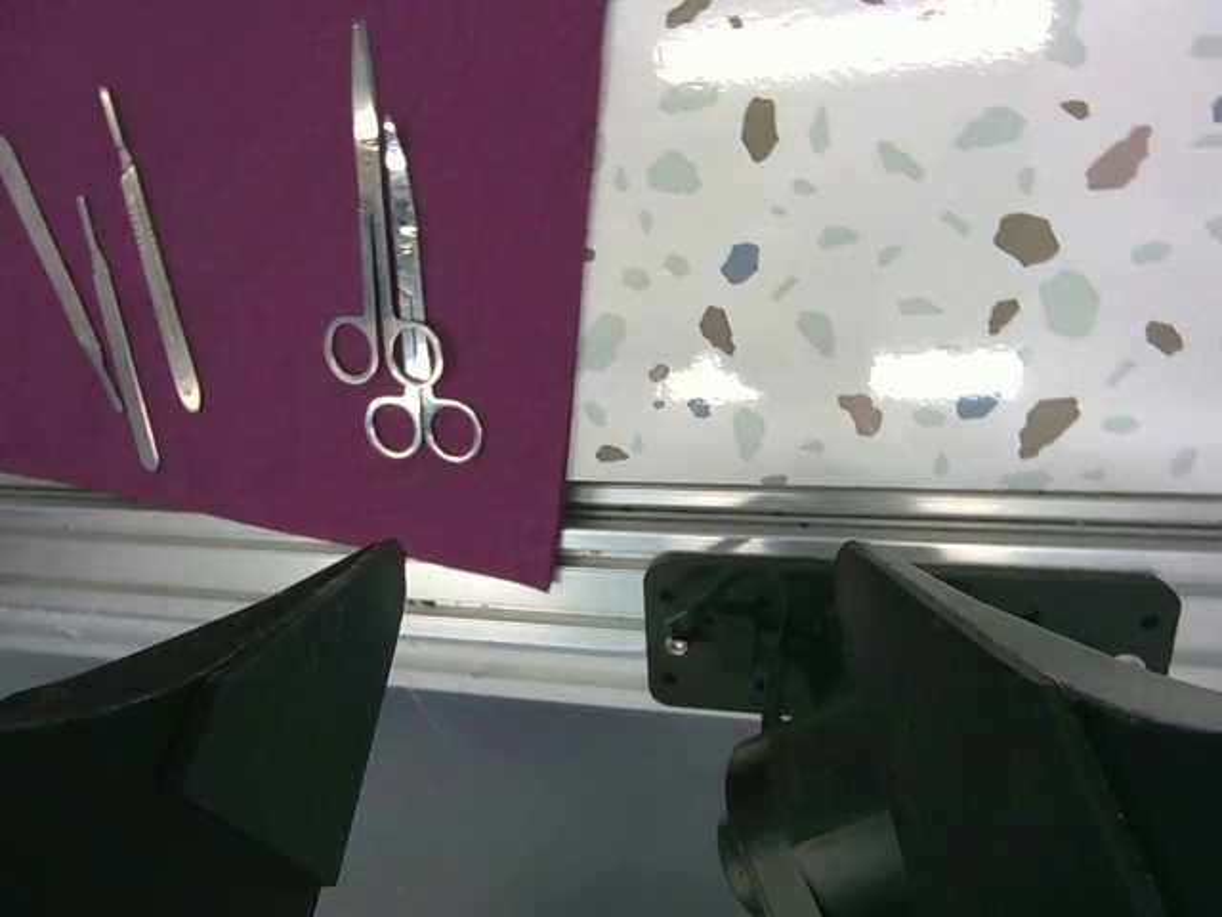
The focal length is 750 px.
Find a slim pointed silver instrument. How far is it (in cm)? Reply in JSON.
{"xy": [134, 195], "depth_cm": 31.6}
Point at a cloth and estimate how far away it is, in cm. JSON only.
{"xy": [231, 90], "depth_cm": 29.4}
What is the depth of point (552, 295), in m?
0.293
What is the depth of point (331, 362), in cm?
32.1
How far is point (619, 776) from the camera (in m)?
0.361
